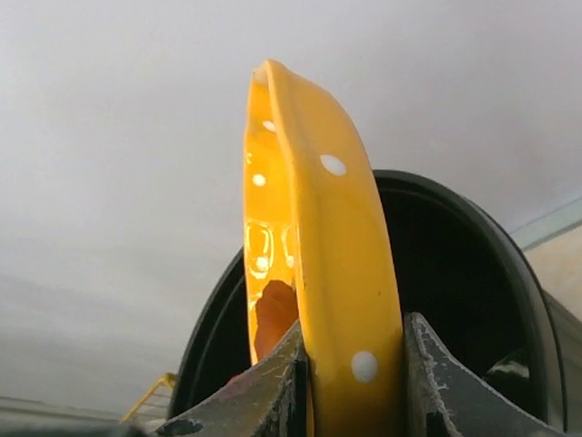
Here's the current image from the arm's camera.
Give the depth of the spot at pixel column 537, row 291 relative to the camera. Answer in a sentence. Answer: Looking through the camera, the spot at pixel column 537, row 291 is about 17.9 centimeters away.
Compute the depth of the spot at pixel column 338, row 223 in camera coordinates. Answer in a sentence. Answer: The spot at pixel column 338, row 223 sits 11.9 centimeters from the camera.
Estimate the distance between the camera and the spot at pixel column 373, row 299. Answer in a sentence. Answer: The spot at pixel column 373, row 299 appears at a camera distance of 11.6 centimeters.
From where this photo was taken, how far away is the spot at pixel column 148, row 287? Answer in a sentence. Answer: From the viewpoint of this photo, the spot at pixel column 148, row 287 is 60.5 centimeters away.
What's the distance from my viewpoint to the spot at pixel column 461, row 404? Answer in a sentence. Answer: The spot at pixel column 461, row 404 appears at a camera distance of 7.9 centimeters.
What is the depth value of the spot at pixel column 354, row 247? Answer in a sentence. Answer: From the lens, the spot at pixel column 354, row 247 is about 11.9 centimeters away.
